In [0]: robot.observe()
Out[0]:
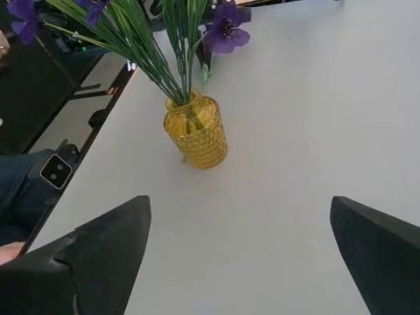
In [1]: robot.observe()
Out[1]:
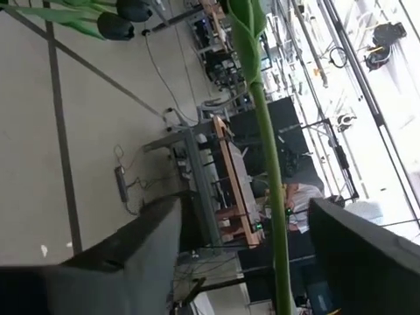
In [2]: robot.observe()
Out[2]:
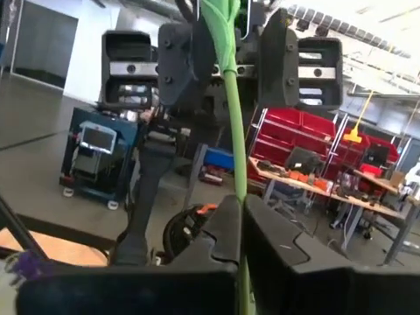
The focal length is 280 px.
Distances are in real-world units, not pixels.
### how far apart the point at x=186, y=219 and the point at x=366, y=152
3395 mm.

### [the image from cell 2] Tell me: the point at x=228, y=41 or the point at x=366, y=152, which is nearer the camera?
The point at x=228, y=41.

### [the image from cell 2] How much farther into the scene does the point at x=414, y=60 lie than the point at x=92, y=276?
4438 mm.

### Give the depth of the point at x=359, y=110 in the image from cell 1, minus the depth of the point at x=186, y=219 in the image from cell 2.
1490 mm.

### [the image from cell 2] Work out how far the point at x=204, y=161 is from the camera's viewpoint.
4533 mm.

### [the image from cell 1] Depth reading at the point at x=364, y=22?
3556 mm.

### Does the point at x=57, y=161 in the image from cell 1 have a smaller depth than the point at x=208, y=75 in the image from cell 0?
No.

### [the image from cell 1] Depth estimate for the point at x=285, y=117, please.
3682 mm.

